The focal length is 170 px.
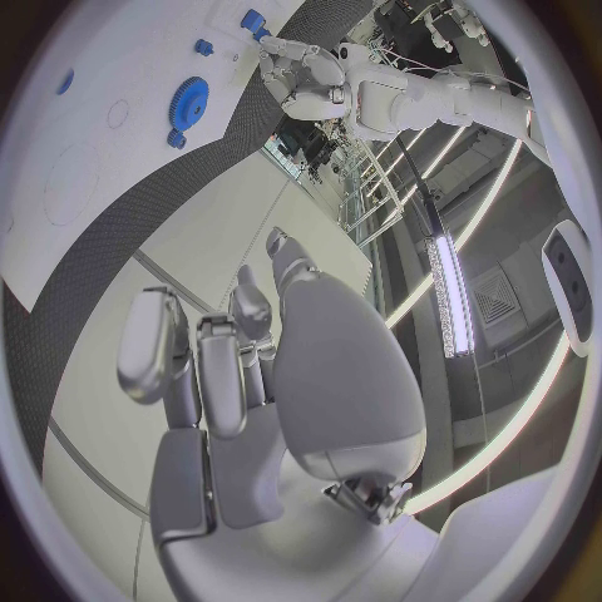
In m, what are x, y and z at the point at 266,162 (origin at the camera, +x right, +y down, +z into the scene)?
(-0.231, -0.879, 1.163)

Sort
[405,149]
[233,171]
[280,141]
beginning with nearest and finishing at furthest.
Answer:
[405,149] → [233,171] → [280,141]

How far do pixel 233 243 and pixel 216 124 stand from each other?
3.139ft

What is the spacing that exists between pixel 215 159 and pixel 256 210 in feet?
2.943

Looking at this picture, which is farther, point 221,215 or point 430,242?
point 221,215

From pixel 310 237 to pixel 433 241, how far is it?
36.76 inches

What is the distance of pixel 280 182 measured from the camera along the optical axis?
1.241m

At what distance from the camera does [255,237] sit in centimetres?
120.6

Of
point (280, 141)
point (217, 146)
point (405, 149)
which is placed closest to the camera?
point (217, 146)

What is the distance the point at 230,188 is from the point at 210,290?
1.972ft

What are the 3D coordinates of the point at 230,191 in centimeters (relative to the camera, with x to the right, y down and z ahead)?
(-47.1, -63.3, 107.2)

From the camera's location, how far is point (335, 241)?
1.387 m

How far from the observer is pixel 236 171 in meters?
1.069

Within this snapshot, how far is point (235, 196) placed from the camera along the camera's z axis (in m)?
1.096

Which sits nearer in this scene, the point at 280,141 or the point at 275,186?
the point at 275,186

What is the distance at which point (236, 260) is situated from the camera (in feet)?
3.806

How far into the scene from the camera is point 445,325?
0.451 m

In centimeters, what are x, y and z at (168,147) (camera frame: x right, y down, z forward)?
(-17.9, -17.4, 16.1)

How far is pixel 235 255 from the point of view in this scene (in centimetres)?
115.0

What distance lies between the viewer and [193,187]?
329 mm

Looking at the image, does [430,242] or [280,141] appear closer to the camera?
[430,242]

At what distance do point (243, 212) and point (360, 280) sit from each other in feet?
3.595

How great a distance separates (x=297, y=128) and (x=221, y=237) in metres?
1.331
